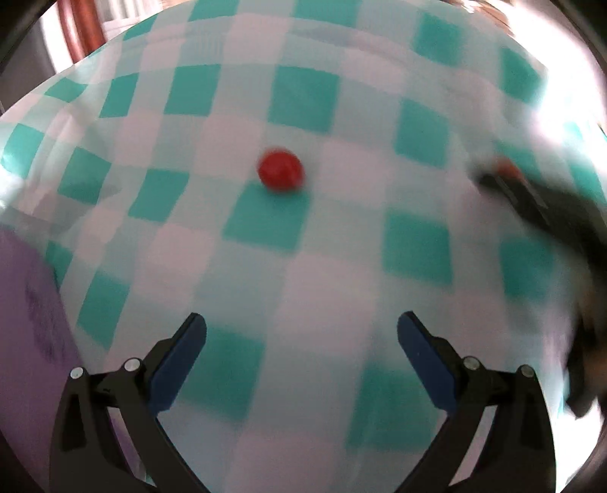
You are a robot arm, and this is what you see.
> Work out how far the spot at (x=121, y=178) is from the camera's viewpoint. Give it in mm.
184 millimeters.
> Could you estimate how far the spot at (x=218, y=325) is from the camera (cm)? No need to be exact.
13 centimeters.
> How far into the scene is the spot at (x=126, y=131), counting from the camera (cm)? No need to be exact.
18 centimeters.
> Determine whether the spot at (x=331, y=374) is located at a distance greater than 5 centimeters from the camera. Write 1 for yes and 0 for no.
1
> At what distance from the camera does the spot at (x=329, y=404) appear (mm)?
104 millimeters.
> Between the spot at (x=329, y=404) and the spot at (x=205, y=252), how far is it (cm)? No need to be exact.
12 centimeters.
